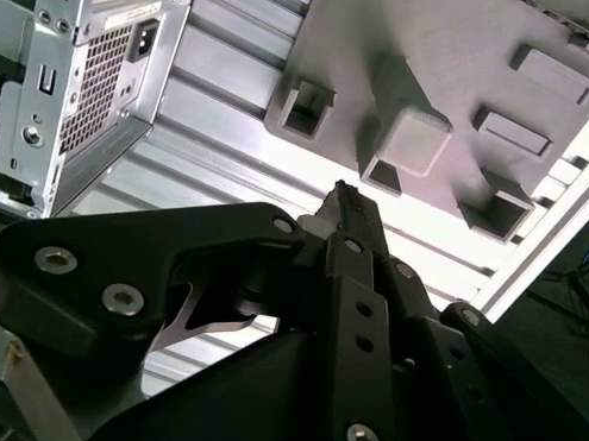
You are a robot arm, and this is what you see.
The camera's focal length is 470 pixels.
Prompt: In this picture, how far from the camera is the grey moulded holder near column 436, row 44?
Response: ~12.8 inches

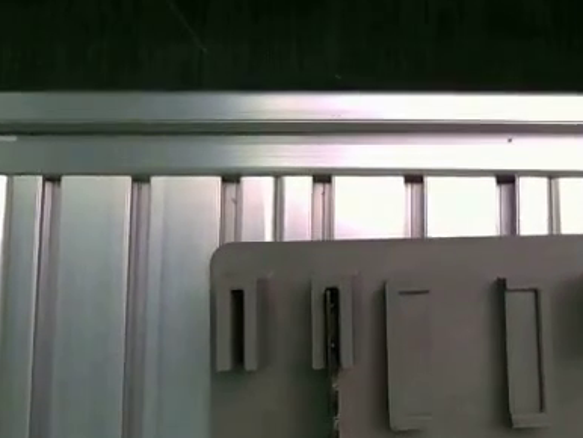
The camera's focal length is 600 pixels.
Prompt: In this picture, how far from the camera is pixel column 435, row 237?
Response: ~9.6 inches

